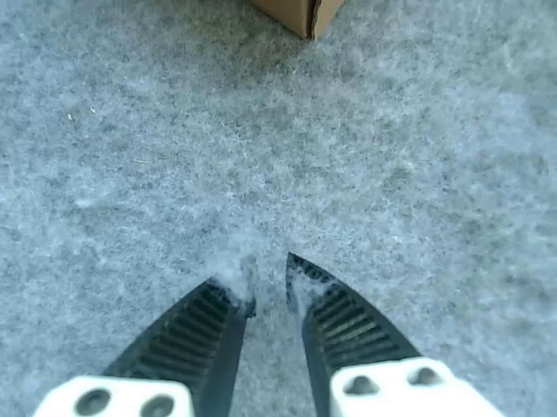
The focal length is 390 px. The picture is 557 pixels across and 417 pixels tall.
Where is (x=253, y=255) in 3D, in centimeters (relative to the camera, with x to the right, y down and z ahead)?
(-0.8, 1.6, 13.0)

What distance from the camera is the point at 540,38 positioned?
0.126m

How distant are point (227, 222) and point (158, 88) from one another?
0.052 meters

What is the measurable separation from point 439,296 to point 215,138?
89mm

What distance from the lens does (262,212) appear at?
13.1 centimetres

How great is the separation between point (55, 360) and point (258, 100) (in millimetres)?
112

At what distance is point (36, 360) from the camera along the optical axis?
0.135 m

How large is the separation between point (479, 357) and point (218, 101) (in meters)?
0.118

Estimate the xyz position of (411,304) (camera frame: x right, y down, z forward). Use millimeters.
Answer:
(42, 31, 125)

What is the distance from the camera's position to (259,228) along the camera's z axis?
13.1 centimetres

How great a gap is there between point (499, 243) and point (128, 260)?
0.121 metres

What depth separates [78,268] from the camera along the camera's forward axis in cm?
13.5

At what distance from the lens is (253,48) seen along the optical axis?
0.134m

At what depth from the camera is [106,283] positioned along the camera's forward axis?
13.4cm

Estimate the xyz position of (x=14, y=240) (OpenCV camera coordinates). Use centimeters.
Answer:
(-9.2, 1.1, 13.8)

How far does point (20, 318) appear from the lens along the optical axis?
0.447 feet

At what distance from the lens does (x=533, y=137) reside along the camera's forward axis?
0.410ft

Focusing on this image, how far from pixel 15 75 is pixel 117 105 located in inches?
1.60
